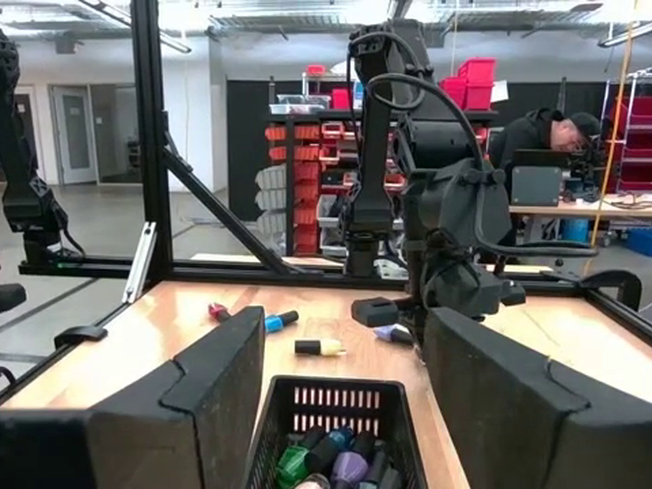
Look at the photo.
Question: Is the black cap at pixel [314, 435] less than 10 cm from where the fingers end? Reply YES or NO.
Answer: NO

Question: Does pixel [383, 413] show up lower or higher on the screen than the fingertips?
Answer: lower

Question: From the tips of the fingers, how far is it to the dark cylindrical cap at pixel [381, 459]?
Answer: approximately 28.3 cm

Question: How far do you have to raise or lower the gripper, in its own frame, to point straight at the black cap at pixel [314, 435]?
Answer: 22.3 cm down

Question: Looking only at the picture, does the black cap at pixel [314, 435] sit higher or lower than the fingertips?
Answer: lower

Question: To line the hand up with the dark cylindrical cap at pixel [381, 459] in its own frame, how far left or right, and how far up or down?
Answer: 5.5 cm right, 22.1 cm down

